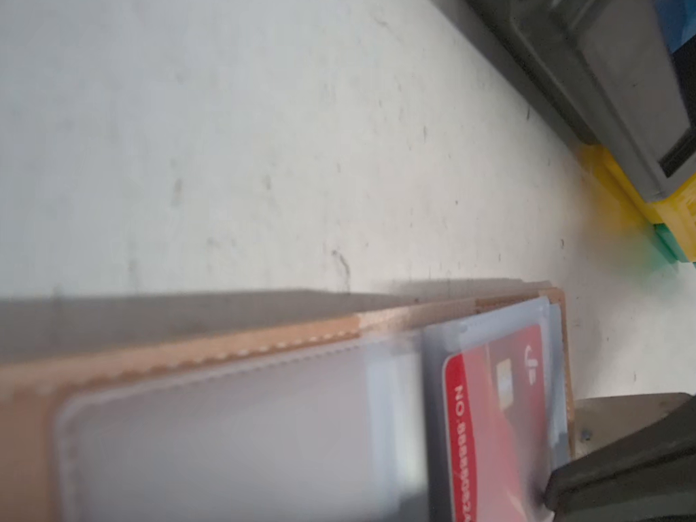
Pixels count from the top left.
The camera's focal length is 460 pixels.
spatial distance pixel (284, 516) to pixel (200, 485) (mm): 16
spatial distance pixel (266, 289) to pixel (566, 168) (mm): 150
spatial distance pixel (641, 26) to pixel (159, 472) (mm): 135
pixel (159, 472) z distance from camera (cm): 6.4
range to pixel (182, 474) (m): 0.066
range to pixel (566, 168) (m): 0.177
